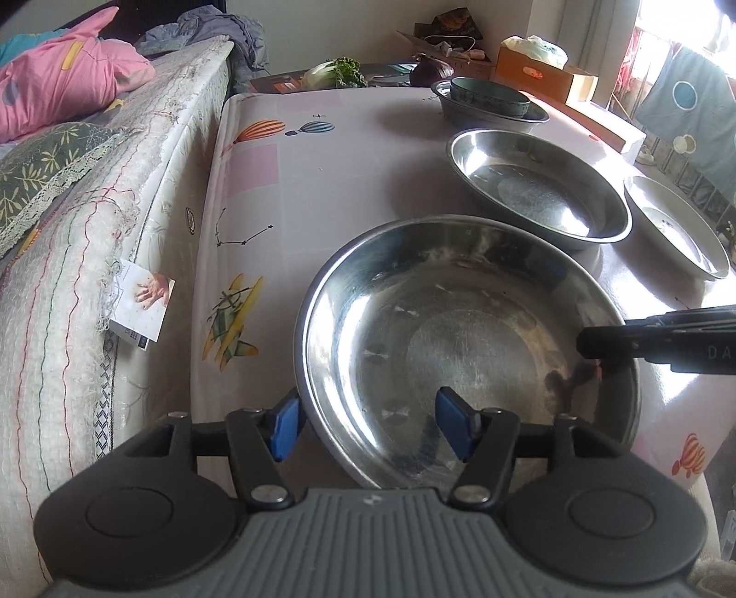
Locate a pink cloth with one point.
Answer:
(322, 162)
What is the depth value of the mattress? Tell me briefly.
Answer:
Looks like 6.3 inches.
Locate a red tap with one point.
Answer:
I can't answer that: there isn't a red tap in the photo.
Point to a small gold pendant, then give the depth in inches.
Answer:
I don't see a small gold pendant.
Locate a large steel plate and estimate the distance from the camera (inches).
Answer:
(463, 341), 7.1 inches
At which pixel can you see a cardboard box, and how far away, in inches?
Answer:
(543, 73), 32.8 inches
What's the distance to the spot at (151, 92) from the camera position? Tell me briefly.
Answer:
16.7 inches from the camera.
